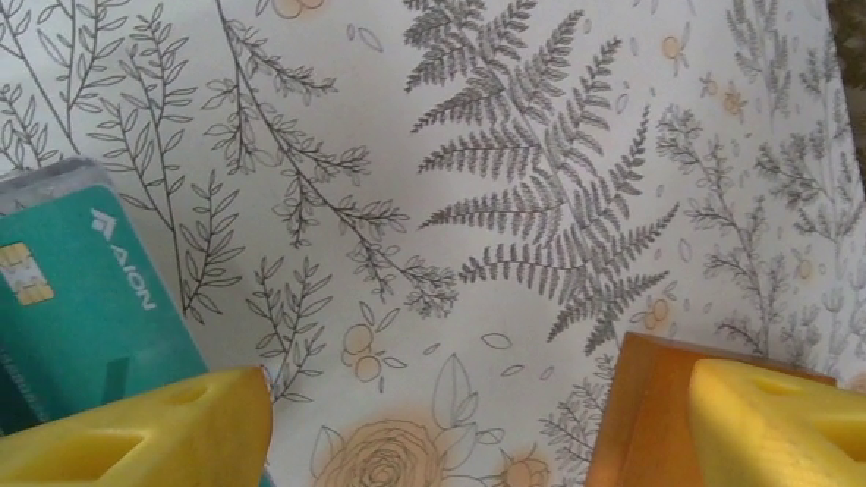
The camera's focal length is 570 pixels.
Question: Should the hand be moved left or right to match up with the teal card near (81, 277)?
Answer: Left.

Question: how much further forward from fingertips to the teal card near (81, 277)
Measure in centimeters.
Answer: 0.9 cm.

